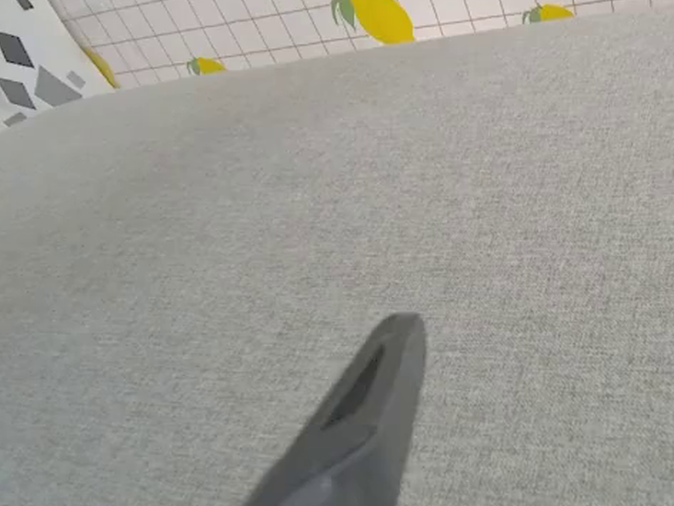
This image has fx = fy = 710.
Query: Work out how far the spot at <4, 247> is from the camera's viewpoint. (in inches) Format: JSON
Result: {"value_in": 15.7}
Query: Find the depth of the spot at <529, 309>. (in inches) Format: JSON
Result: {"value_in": 7.9}
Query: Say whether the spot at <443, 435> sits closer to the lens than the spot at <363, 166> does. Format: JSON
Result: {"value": true}
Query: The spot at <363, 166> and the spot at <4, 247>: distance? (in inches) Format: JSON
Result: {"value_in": 7.6}
